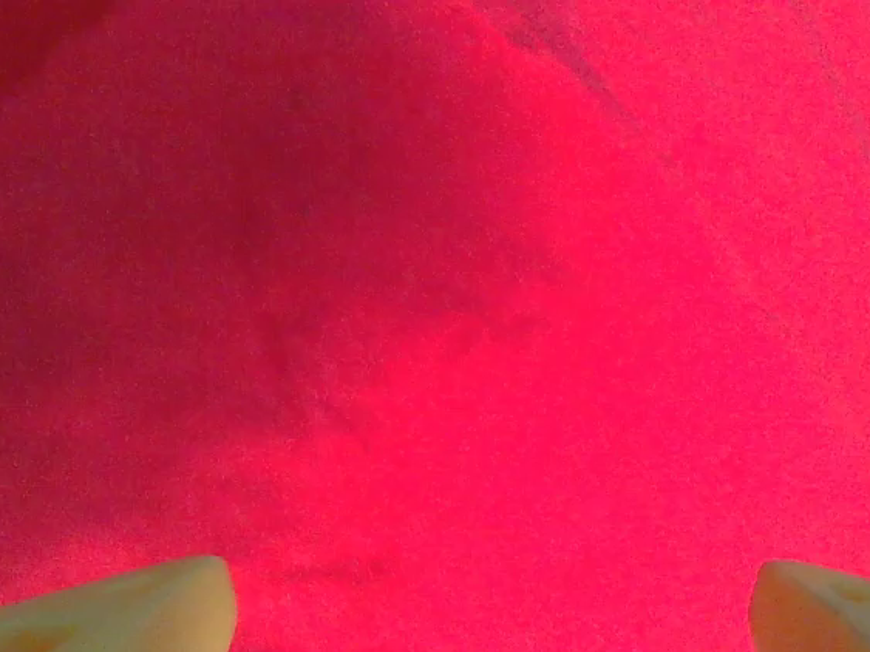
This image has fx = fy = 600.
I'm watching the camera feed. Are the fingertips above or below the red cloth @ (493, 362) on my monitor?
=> below
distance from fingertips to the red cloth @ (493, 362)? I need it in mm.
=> 101
